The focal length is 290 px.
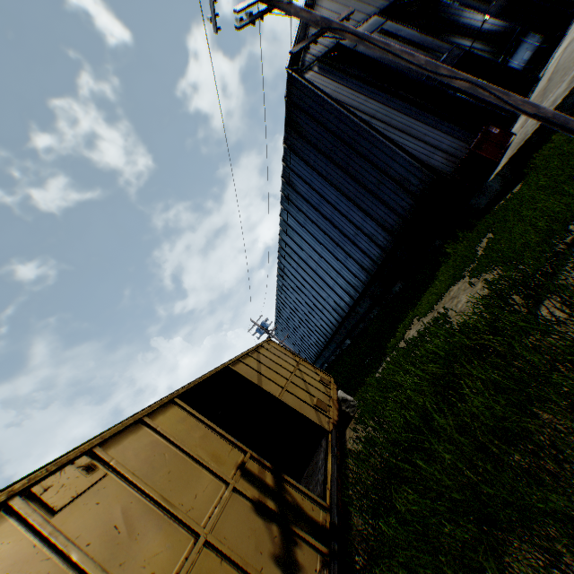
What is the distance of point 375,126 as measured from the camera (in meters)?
13.7

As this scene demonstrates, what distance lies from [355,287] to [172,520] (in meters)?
20.5

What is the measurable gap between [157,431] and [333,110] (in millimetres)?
15223

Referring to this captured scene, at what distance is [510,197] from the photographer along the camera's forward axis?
28.6 ft

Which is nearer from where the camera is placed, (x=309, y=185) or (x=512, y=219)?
(x=512, y=219)

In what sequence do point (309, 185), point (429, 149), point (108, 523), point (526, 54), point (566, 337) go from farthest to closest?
point (526, 54), point (309, 185), point (429, 149), point (566, 337), point (108, 523)

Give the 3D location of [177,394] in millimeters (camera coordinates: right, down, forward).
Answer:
(-1939, 1892, 5066)

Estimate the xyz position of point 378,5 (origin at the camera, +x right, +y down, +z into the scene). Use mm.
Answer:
(6101, -18844, 19234)

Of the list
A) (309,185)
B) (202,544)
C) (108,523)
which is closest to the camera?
(108,523)

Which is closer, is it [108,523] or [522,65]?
[108,523]

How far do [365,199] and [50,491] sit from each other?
16.3 m

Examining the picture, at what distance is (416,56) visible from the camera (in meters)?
5.34

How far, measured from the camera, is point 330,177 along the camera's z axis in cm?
1708

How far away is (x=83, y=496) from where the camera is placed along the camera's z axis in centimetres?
281

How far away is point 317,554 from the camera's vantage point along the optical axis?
3.60m

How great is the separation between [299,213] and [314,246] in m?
3.00

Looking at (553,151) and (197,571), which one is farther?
(553,151)

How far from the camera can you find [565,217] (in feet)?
15.8

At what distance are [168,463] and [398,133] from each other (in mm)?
15399

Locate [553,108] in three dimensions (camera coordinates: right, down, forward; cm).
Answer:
(749, -502, 805)

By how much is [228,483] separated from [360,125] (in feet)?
47.2

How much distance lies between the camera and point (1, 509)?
7.84 ft

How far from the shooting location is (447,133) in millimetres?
13820
